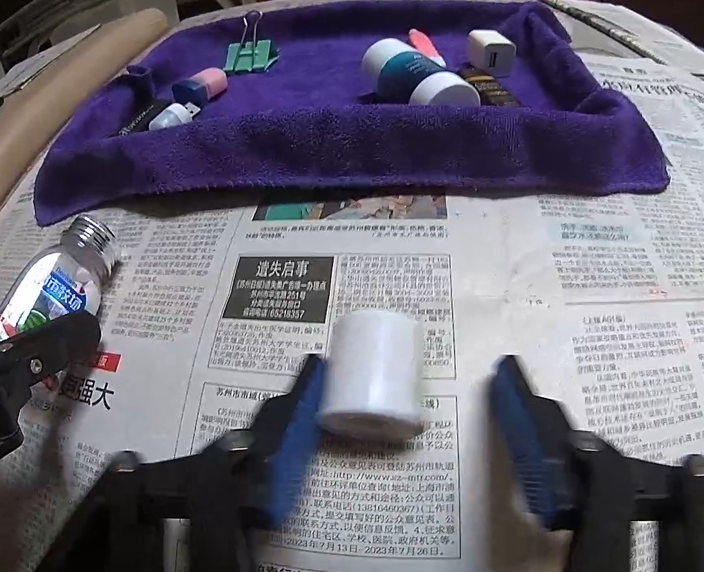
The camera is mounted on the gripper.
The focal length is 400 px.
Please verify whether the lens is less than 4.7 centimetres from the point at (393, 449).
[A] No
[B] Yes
A
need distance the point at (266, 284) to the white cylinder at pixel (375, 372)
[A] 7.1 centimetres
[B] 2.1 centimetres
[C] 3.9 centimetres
A
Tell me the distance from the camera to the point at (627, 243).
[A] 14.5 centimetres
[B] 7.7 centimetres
A
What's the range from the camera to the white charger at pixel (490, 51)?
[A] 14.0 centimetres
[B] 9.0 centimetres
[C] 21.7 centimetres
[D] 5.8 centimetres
C
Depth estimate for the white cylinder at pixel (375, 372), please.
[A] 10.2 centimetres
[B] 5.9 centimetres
A
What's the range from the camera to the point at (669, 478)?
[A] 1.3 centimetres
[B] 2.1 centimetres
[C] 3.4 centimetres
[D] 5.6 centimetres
D
